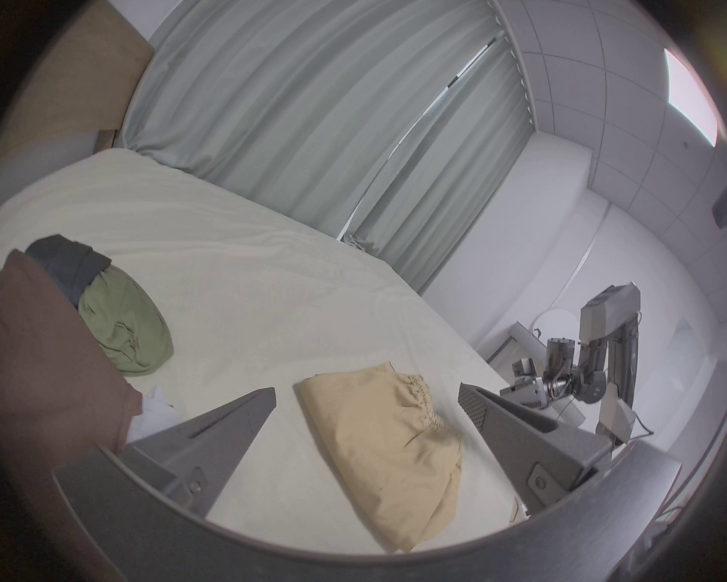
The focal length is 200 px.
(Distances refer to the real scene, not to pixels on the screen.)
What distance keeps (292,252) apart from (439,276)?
1.866 meters

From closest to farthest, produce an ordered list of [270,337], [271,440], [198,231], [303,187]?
1. [271,440]
2. [270,337]
3. [198,231]
4. [303,187]

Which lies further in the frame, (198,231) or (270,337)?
(198,231)

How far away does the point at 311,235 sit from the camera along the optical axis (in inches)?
40.36

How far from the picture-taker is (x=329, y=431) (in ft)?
0.660

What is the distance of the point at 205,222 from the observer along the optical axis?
0.432 m

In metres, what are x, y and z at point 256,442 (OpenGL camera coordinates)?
(-0.114, -0.161, -0.160)

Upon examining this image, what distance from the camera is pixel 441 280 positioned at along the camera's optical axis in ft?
6.983

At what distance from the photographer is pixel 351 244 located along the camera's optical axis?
1445 mm

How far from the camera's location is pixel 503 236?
180.4 centimetres

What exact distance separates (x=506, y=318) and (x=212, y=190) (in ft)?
8.990

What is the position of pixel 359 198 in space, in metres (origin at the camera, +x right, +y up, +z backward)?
(-0.029, 0.626, -1.244)

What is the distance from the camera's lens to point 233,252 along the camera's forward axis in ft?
1.363

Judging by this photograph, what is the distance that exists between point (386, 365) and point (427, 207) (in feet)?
4.989

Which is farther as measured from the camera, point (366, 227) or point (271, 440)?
point (366, 227)

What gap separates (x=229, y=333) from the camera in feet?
0.821

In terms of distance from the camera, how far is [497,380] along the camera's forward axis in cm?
83.9

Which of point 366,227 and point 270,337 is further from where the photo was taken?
point 366,227

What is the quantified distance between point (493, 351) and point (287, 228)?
2.414 meters

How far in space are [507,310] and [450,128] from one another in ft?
6.145

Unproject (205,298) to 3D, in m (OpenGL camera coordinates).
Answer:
(-0.256, -0.011, -0.265)

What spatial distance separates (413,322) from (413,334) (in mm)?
115

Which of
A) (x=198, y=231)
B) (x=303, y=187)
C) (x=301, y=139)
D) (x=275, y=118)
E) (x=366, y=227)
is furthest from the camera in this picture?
(x=366, y=227)
